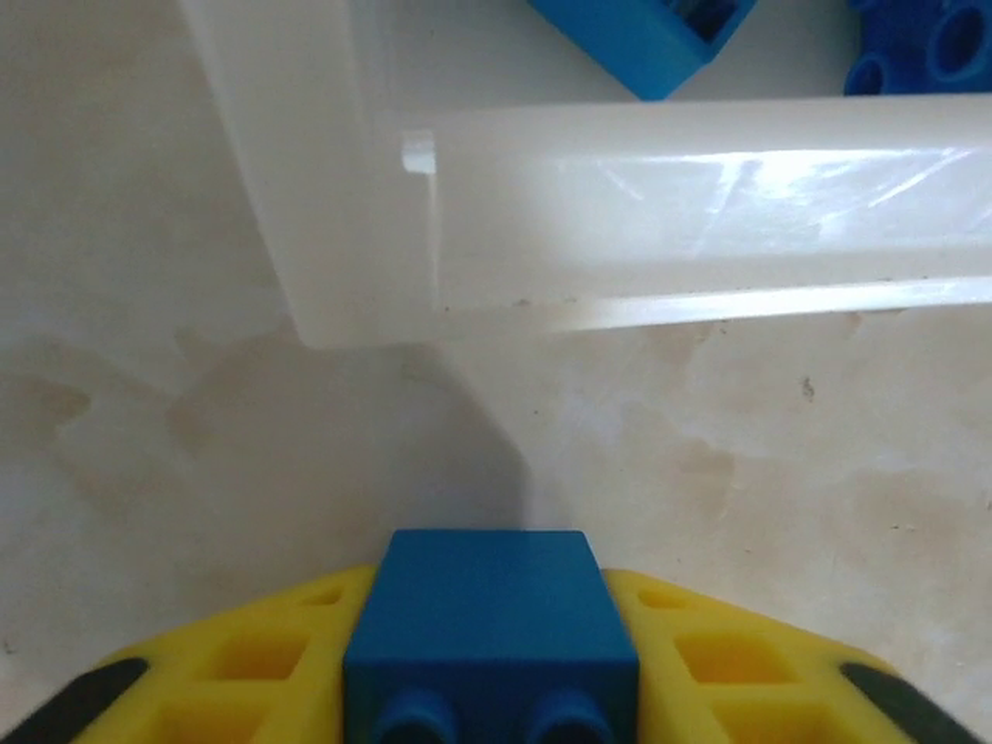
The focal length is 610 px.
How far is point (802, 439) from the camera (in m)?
0.109
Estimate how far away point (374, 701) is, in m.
0.067
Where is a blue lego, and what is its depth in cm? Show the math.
Position in the image: (490, 639)
Endpoints: (352, 637), (628, 637)
Apparent size = 628 - 352 = 276 px
True size ≈ 3.2 cm
Distance from the camera = focal length × true size / apparent size = 610 × 3.2 / 276 = 7.1 cm
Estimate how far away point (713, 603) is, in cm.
7.9
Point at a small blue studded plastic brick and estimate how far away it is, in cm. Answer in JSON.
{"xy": [653, 45], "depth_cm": 7.8}
